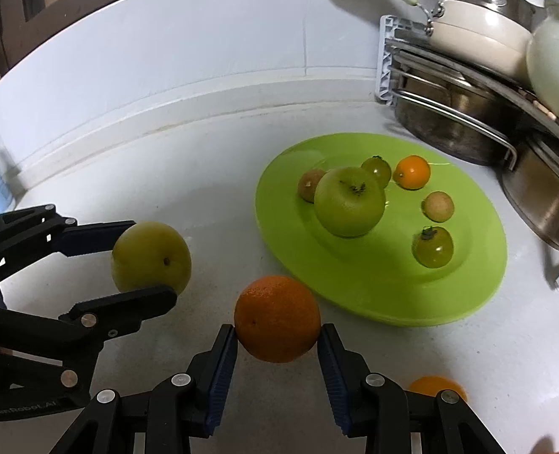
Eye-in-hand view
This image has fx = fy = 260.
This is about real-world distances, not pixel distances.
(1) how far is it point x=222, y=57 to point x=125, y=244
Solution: It's about 0.344 meters.
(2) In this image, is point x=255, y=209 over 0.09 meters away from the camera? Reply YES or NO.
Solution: YES
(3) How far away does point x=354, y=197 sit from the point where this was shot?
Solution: Point x=354, y=197 sits about 0.158 meters away.
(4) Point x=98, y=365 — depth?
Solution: Roughly 0.129 meters.
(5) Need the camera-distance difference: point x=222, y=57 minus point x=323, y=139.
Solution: Around 0.067 meters deeper.
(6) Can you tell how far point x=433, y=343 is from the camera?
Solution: Close to 0.131 meters.
